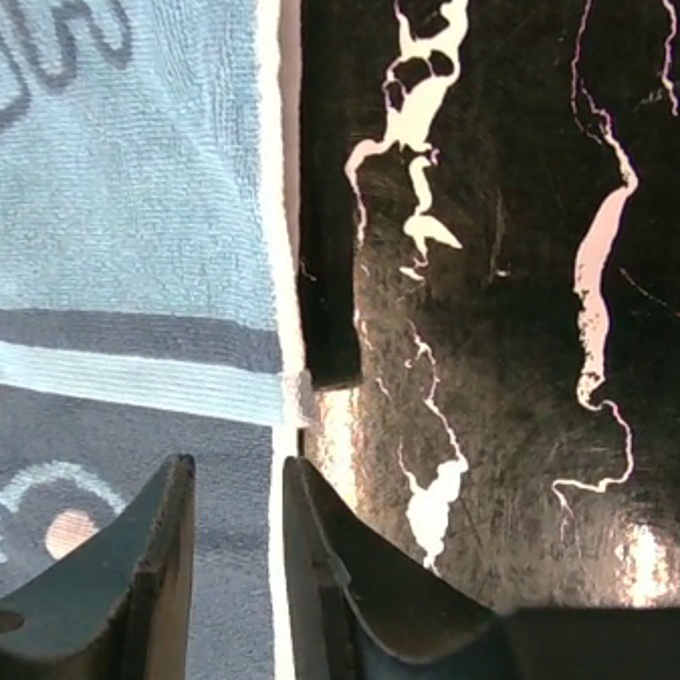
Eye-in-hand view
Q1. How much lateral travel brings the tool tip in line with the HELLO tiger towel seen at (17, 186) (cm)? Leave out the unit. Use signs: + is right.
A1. -6.6

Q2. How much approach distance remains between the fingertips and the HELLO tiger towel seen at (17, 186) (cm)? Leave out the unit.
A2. 11.2

